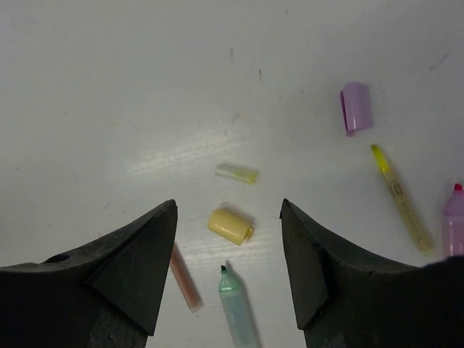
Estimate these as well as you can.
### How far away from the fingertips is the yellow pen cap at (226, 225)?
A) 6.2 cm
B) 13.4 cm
B

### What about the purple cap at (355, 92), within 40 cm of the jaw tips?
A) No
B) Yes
B

